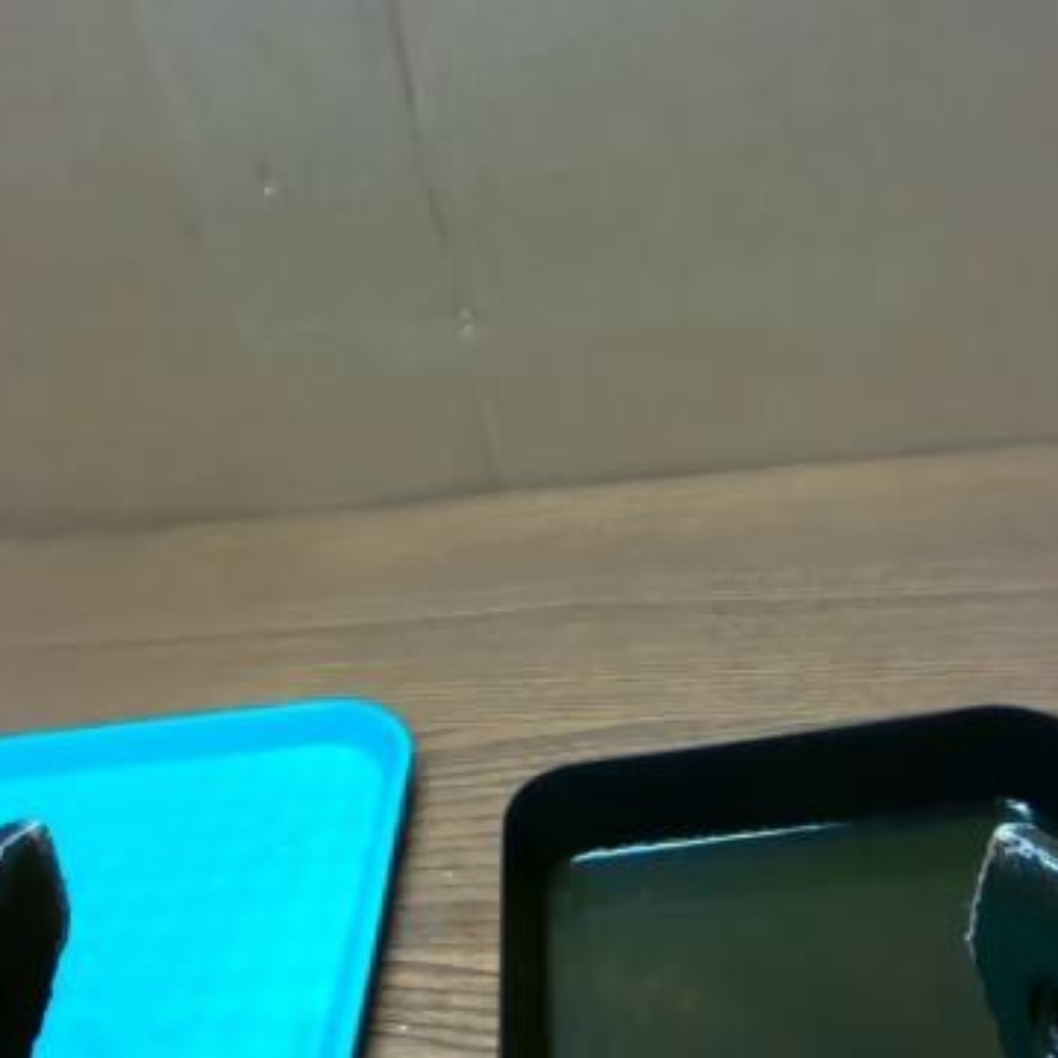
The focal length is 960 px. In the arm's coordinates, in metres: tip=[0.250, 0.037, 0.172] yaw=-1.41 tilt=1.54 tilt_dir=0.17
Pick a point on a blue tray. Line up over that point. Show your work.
Blue tray: at (174, 824)
Spot straight below the gripper: below the picture
Offset right in the picture ~ -0.178 m
Offset up in the picture ~ 0.231 m
Picture right, in the arm's axes = (cos(yaw), sin(yaw)) = (cos(-1.41), sin(-1.41)) = (0.160, -0.987)
Picture up, in the arm's axes = (-sin(yaw), cos(yaw)) = (0.987, 0.160)
Move = offset right * picture right + offset up * picture up = -0.178 * (0.160, -0.987) + 0.231 * (0.987, 0.160) = (0.200, 0.213) m
Target = tip + move = (0.250, 0.037) + (0.200, 0.213) = (0.450, 0.250) m
Distance to move = sqrt(0.200**2 + 0.213**2) = 0.292 m
Lined up before moving (within 0.02 m)? 0.292 >= 0.02, so no
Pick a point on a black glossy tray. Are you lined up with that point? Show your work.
Black glossy tray: at (818, 856)
Spot straight below the gripper: below the picture
Offset right in the picture ~ 0.071 m
Offset up in the picture ~ 0.169 m
Picture right, in the arm's axes = (cos(yaw), sin(yaw)) = (cos(-1.41), sin(-1.41)) = (0.160, -0.987)
Picture up, in the arm's axes = (-sin(yaw), cos(yaw)) = (0.987, 0.160)
Move = offset right * picture right + offset up * picture up = 0.071 * (0.160, -0.987) + 0.169 * (0.987, 0.160) = (0.178, -0.043) m
Target = tip + move = (0.250, 0.037) + (0.178, -0.043) = (0.428, -0.006) m
Distance to move = sqrt(0.178**2 + (-0.043)**2) = 0.183 m
Lined up (within 0.02 m)? 0.183 >= 0.02, so no
